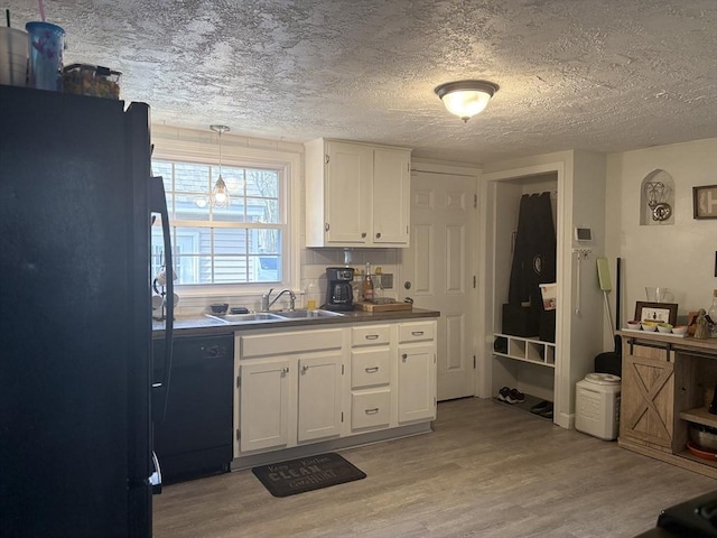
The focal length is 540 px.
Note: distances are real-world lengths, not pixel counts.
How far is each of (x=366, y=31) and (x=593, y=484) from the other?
2.85m

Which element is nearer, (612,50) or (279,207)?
(612,50)

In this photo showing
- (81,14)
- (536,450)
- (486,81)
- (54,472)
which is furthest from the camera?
(536,450)

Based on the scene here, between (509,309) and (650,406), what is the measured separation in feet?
5.02

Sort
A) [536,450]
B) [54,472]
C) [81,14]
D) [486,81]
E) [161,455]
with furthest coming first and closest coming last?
[536,450] → [161,455] → [486,81] → [81,14] → [54,472]

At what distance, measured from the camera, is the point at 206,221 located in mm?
3859

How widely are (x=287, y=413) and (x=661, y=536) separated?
2799mm

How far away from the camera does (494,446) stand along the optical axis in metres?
3.85

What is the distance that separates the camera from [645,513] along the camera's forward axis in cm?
289

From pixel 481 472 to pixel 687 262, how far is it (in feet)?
7.24

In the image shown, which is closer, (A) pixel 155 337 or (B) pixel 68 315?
(B) pixel 68 315

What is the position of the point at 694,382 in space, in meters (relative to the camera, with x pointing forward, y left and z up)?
(3.70, -2.30, -0.78)

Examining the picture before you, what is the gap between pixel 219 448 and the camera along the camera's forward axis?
3.28 meters

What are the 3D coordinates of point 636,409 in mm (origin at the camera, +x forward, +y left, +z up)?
(3809, -1963, -991)

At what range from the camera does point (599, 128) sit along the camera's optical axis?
11.6ft

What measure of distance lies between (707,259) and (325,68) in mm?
3135

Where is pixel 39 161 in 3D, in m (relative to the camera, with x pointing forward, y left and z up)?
(1.25, 0.74, 0.25)

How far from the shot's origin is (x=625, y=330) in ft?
12.8

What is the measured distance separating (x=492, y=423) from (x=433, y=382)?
27.4 inches

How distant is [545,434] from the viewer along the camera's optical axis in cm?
415

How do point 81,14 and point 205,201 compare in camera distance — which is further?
point 205,201

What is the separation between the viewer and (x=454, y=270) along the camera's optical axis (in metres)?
5.06

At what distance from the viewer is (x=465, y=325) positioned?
5.14 meters
